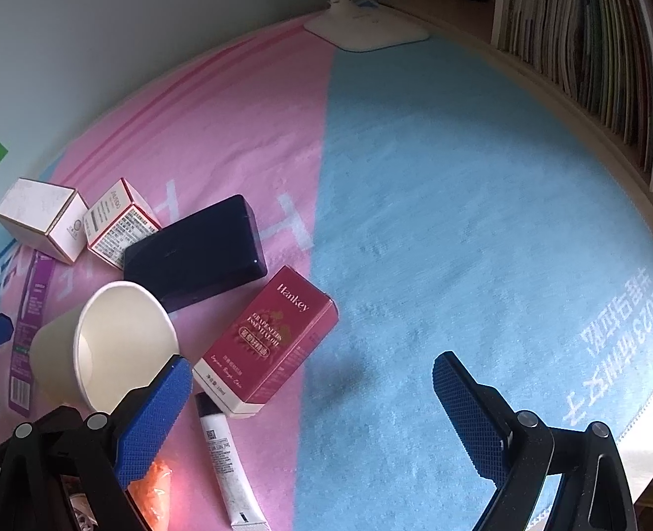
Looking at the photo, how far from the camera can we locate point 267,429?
0.131 m

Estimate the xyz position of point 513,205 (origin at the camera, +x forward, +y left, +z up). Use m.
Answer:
(0.164, -0.119, 0.039)

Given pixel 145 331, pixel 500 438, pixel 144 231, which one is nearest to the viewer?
pixel 500 438

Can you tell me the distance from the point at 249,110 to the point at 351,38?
6.49 inches

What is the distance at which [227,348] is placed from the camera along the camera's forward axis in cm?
12.2

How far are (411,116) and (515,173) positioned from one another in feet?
0.296

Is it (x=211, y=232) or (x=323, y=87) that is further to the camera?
(x=323, y=87)

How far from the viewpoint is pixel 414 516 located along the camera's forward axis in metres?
0.102

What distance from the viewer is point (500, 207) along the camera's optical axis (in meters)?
0.164

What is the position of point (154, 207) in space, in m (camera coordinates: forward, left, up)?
(0.208, 0.135, 0.047)

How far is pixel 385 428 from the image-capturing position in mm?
125

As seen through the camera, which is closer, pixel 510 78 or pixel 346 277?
pixel 346 277

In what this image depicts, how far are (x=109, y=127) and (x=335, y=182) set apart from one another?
34.3cm

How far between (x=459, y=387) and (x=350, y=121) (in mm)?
197

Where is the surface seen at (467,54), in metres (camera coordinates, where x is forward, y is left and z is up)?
(0.251, -0.162, 0.237)

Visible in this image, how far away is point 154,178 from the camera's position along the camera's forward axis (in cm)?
22.4

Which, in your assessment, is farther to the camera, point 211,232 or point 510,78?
point 510,78

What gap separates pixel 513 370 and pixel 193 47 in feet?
1.773

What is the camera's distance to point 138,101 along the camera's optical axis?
12.27 inches

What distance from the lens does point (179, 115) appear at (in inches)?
10.36

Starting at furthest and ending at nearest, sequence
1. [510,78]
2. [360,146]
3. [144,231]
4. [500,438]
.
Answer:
[510,78], [360,146], [144,231], [500,438]

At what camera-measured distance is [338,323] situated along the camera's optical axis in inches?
5.90

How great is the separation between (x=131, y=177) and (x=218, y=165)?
0.329 feet
